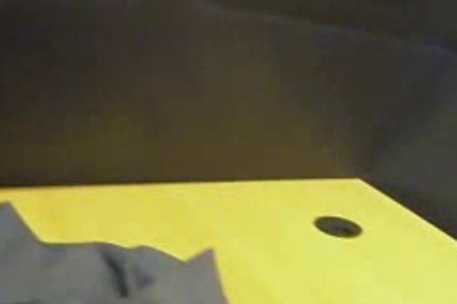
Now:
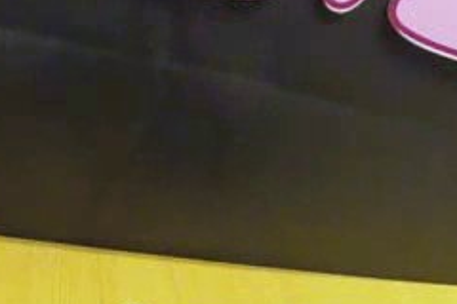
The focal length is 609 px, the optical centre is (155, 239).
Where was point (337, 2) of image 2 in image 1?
out of view
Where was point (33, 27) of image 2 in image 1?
out of view
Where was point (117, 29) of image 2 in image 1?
out of view
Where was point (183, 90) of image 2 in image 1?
out of view
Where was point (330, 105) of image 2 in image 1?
out of view
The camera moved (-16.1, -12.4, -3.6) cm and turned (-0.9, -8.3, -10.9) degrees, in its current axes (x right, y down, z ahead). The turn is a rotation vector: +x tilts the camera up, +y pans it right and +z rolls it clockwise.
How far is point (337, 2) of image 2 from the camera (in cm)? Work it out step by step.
In image 1: out of view, so can't triangulate
Depth ~ 41.9 cm
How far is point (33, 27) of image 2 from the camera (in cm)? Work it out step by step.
In image 1: out of view, so can't triangulate
Depth ~ 42.1 cm
